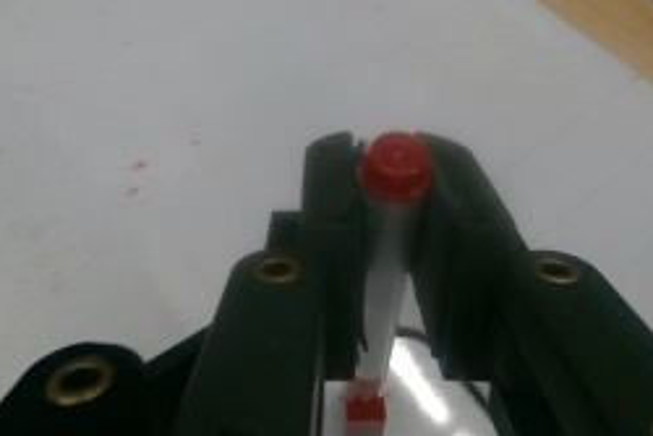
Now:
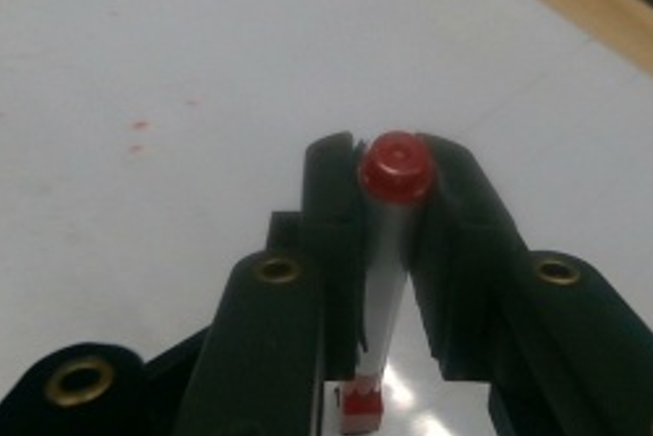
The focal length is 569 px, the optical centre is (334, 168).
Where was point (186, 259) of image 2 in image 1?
[173, 316]
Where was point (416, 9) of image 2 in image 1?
[445, 40]
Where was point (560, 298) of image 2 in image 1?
on the gripper
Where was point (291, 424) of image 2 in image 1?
on the gripper
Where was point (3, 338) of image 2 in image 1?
out of view
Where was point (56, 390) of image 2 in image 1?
on the gripper
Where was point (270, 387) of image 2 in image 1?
on the gripper
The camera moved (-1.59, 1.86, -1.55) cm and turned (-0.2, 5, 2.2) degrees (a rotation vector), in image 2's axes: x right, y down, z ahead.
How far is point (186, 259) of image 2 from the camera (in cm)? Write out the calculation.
Match in image 1: (173, 316)
Lens distortion: small
Without the rotation = (173, 316) rotated by (0.2, -5, -2.2) degrees = (124, 325)
Parallax in y = 325 - 259 = 66 px
Pixels from centre = 325 - 168 = 157 px
Depth = (focal length · move down - pixels from centre · move ahead) / parallax = (569 · 1.86 - 157 · (-1.55)) / 66 = (1058.34 - (-243.35)) / 66 = 1301.69 / 66 = 19.7 cm
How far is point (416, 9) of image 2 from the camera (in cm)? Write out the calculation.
Match in image 1: (445, 40)
Lens distortion: small
Without the rotation = (445, 40) rotated by (0.2, -5, -2.2) degrees = (389, 36)
Parallax in x = 389 - 416 = -27 px
Pixels from centre = 389 - 334 = 55 px
Depth = (focal length · move right - pixels from centre · move ahead) / parallax = (569 · (-1.59) - 55 · (-1.55)) / (-27) = (-904.71 - (-85.25)) / (-27) = -819.46 / (-27) = 30.4 cm
